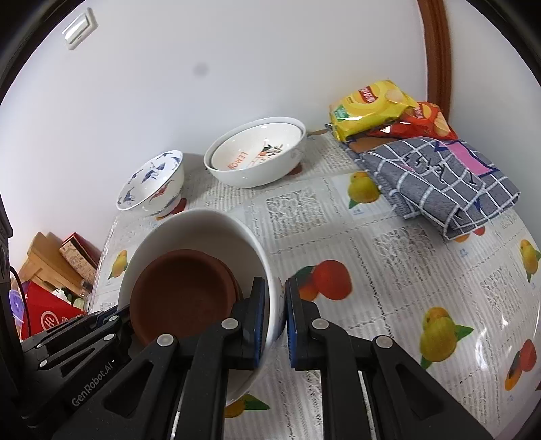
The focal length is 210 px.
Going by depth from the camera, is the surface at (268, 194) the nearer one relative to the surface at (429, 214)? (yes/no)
no

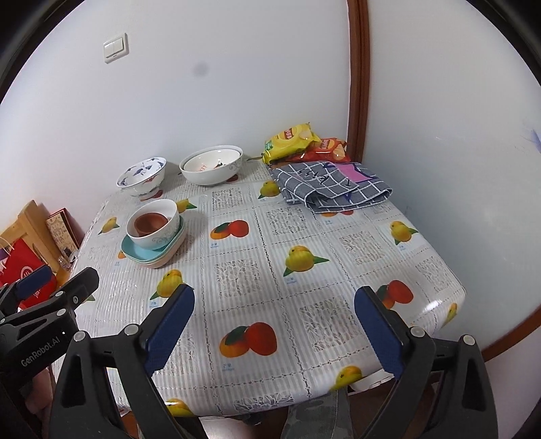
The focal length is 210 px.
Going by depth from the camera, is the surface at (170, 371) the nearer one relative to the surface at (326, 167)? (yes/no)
yes

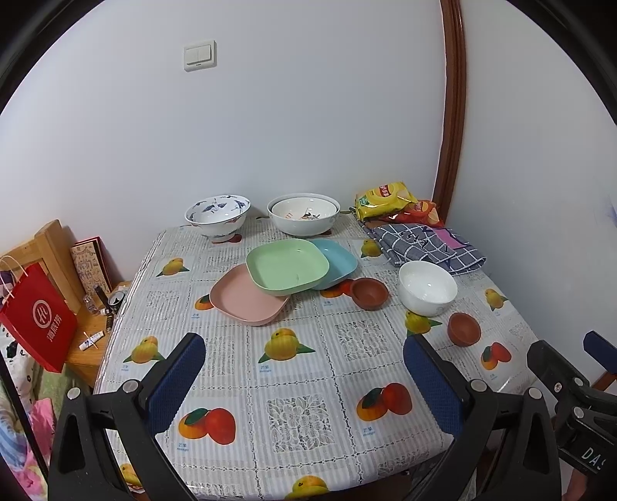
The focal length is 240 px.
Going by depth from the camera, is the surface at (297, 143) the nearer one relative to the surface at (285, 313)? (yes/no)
no

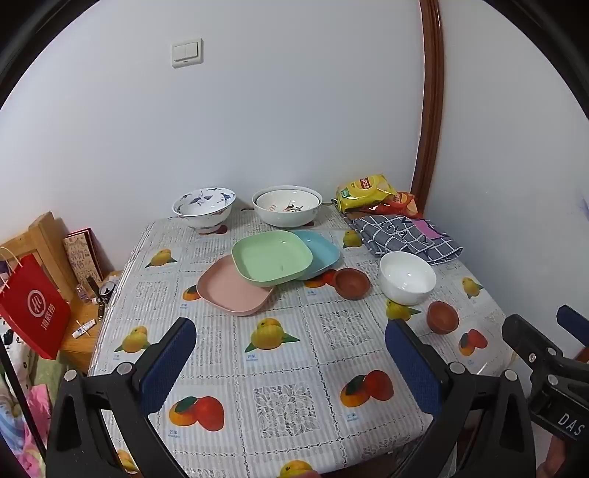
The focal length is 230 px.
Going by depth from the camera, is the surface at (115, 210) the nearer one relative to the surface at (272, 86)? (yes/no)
no

